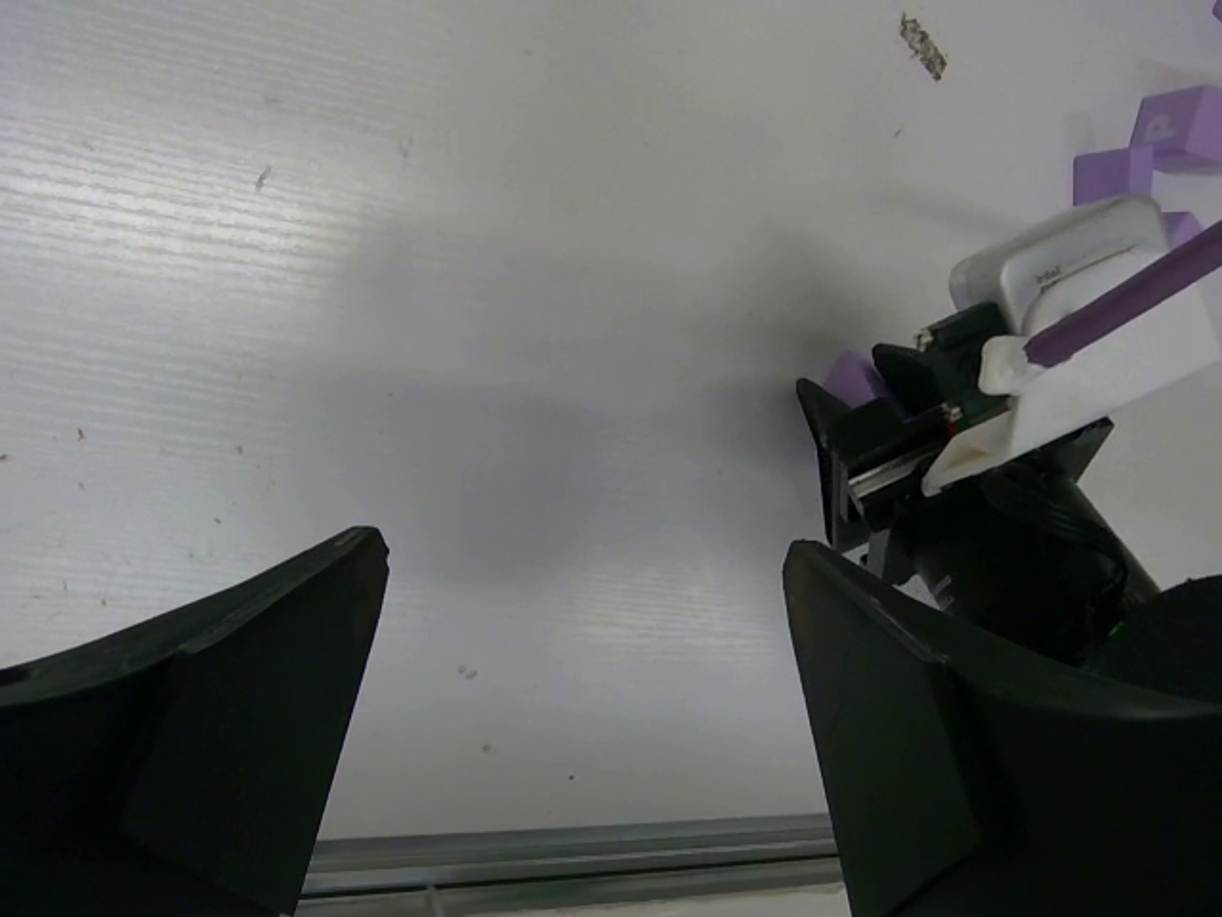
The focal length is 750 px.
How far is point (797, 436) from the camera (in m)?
0.351
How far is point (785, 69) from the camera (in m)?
0.307
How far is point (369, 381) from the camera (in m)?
0.287
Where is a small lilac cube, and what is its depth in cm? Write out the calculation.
Pixel: (1177, 123)
Endpoints: (1176, 92), (1176, 170)
Span in pixels = 170 - 92 = 78 px
Physical span ~ 3.5 cm
Distance from the camera = focal length * physical span / span in pixels = 750 * 3.5 / 78 = 33.7 cm
